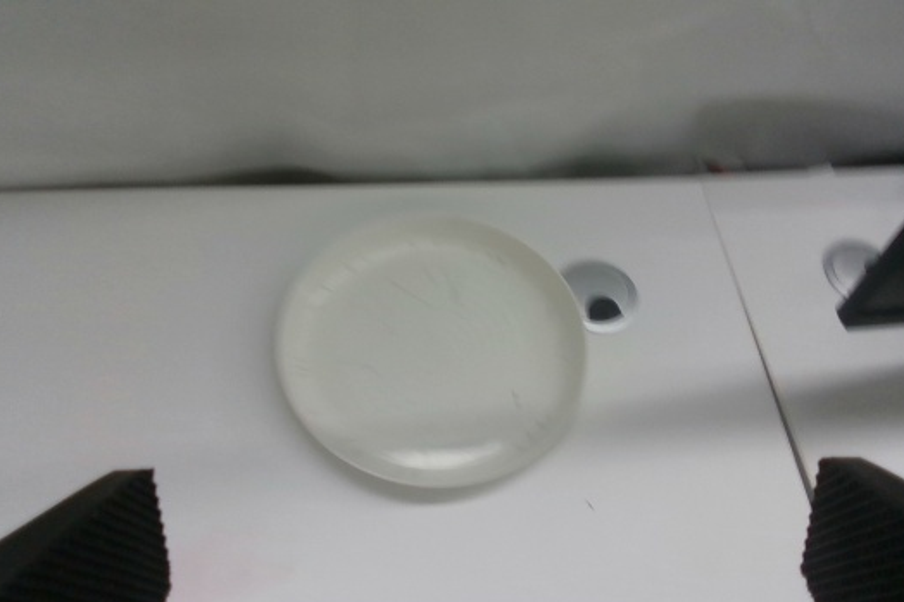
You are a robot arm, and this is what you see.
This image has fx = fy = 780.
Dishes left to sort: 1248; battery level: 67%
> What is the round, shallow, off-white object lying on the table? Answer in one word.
Plate
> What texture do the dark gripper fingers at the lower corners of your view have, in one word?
Ridged
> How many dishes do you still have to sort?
1248 dishes
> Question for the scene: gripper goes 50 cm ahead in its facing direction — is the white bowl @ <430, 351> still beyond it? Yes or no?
No
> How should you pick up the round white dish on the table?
Grip it by the rim
